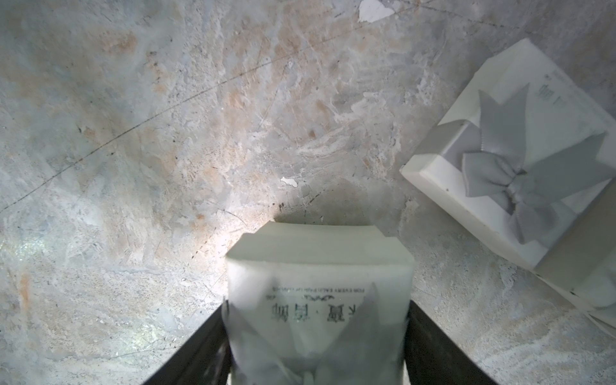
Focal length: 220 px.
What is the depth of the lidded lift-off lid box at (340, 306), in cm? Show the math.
Actual size ≈ 6.9 cm
Edges: (226, 302), (408, 309)
Size in pixels = √((408 − 226)² + (309 − 302)²) = 182 px
Distance = focal length × actual size / size in pixels = 220 × 6.9 / 182 = 8.3 cm
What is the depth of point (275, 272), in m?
0.08
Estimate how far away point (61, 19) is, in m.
0.14
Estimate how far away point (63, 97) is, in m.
0.15
